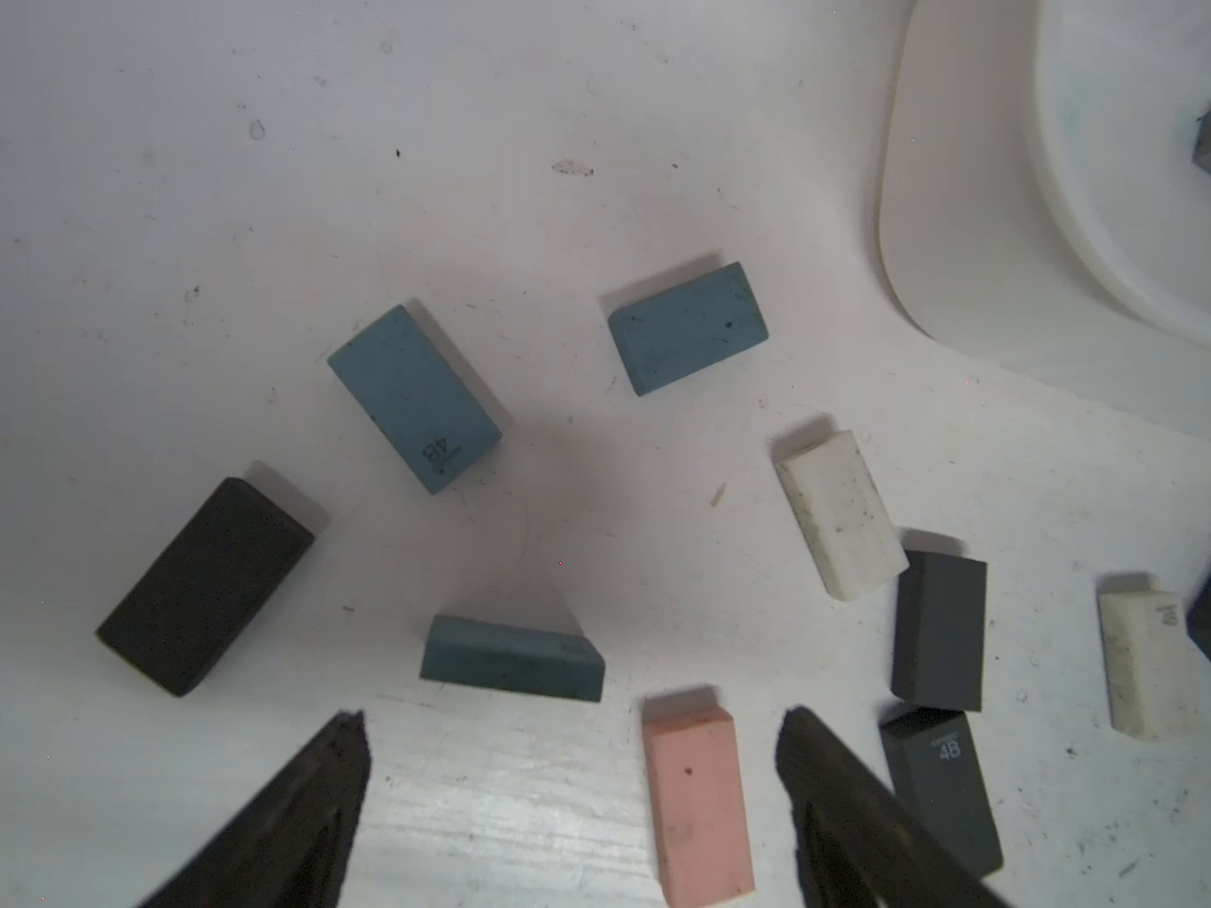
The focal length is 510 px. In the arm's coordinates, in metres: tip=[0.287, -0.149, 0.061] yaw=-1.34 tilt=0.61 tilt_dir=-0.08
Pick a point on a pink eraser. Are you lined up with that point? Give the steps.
Pink eraser: pixel (698, 802)
Spot straight below the gripper: (542, 682)
Gap right in the image ≈ 0.047 m
Gap up in the image ≈ -0.037 m
Image right, in the arm's axes = (cos(yaw), sin(yaw)) = (cos(-1.34), sin(-1.34)) = (0.229, -0.973)
Image up, in the arm's axes = (-sin(yaw), cos(yaw)) = (0.973, 0.229)
Move = gap right × image right + gap up × image up = 0.047 × (0.229, -0.973) + (-0.037) × (0.973, 0.229) = (-0.025, -0.054) m
New position = tip + move = (0.287, -0.149) + (-0.025, -0.054) = (0.262, -0.203) m
Distance to move = √((-0.025)² + (-0.054)²) = 0.060 m
Lined up (within 0.02 m)? 0.060 ≥ 0.02, so no
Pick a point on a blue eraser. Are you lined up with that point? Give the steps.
Blue eraser: pixel (510, 657)
Spot straight below the gripper: (542, 682)
Gap right in the image ≈ -0.007 m
Gap up in the image ≈ 0.006 m
Image right, in the arm's axes = (cos(yaw), sin(yaw)) = (cos(-1.34), sin(-1.34)) = (0.229, -0.973)
Image up, in the arm's axes = (-sin(yaw), cos(yaw)) = (0.973, 0.229)
Move = gap right × image right + gap up × image up = -0.007 × (0.229, -0.973) + 0.006 × (0.973, 0.229) = (0.004, 0.008) m
New position = tip + move = (0.287, -0.149) + (0.004, 0.008) = (0.291, -0.141) m
Distance to move = √(0.004² + 0.008²) = 0.009 m
Lined up (within 0.02 m)? 0.009 < 0.02, so yes
